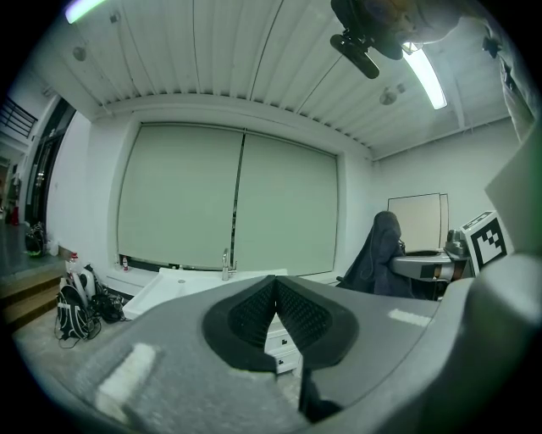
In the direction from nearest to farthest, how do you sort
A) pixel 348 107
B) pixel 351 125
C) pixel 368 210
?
pixel 348 107 < pixel 351 125 < pixel 368 210

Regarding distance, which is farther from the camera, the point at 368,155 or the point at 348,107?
the point at 368,155

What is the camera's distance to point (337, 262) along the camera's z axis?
6.357 ft

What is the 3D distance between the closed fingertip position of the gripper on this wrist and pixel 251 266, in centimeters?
164.7

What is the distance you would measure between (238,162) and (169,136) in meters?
1.086

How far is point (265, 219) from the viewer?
1683 mm

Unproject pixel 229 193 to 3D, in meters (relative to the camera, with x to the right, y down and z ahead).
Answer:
(-0.538, -0.258, 1.569)

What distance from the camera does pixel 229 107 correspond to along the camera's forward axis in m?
1.329

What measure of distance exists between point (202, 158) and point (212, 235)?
3.275ft

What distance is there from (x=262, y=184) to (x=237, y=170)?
37.5cm

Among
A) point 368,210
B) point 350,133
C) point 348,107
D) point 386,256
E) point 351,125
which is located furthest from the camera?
point 368,210

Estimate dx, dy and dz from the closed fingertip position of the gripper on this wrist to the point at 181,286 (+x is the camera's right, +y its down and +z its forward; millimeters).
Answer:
(-592, 414, 547)

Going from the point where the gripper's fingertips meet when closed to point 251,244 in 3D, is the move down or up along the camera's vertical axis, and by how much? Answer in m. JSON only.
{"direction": "down", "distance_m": 0.345}

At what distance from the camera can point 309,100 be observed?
134.7 centimetres

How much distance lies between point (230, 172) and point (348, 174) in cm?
190.4

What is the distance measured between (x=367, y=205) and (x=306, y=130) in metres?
1.714

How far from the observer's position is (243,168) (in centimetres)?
163.2

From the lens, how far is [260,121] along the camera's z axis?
5.044 feet

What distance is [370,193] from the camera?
6.963 feet

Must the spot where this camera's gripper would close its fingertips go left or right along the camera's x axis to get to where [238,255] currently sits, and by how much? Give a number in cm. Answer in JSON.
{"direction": "left", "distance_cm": 44.0}

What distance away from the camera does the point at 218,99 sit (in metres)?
1.281

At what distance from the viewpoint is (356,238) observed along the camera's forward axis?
6.329 feet

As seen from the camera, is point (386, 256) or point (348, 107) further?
point (348, 107)

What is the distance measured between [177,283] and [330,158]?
2.655 m

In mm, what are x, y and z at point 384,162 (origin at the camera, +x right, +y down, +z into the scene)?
(2336, -1070, 2022)

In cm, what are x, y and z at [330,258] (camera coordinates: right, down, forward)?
(99.0, 74.9, 198.1)
